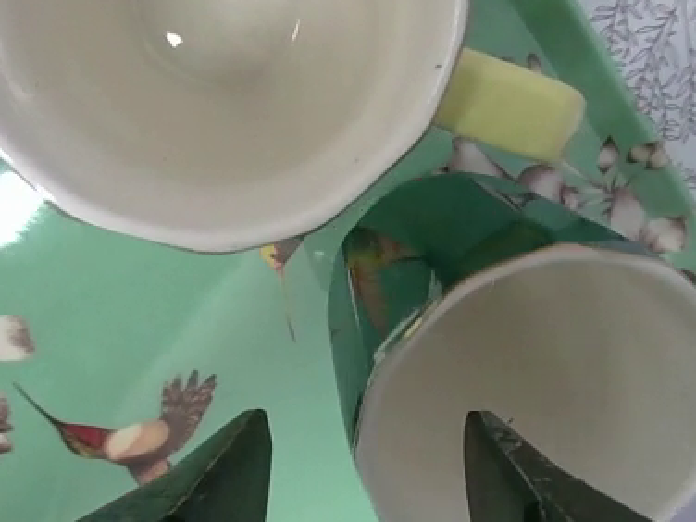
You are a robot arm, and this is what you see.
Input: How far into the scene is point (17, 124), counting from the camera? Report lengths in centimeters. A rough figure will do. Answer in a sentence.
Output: From the viewpoint of this photo, point (17, 124) is 12 centimetres away.
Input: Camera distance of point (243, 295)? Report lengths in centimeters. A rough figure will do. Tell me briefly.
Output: Point (243, 295) lies at roughly 25 centimetres from the camera.
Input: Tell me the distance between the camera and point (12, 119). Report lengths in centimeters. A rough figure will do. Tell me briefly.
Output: The picture puts point (12, 119) at a depth of 12 centimetres.
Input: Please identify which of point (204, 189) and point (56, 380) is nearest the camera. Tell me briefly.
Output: Depth-wise, of point (204, 189) and point (56, 380), the nearer is point (204, 189).
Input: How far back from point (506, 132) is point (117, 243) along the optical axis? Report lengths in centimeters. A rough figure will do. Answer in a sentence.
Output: How much farther point (117, 243) is than point (506, 132) from the camera: 10 centimetres.
